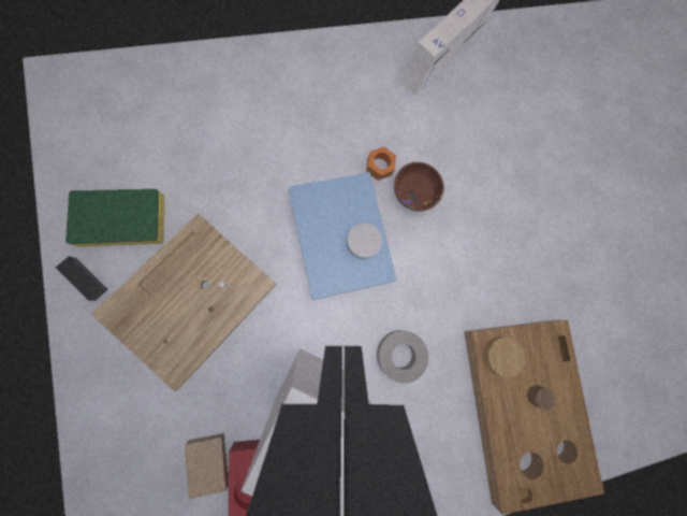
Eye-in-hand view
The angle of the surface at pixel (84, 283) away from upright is 90 degrees.
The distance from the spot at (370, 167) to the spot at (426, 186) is 3.5 inches.
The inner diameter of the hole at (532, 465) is 1.3 inches.
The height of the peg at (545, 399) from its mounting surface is 0.6 inches.
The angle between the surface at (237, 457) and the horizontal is 1 degree.
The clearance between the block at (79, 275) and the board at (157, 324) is 0.5 inches.
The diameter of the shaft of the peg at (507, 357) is 1.9 inches.
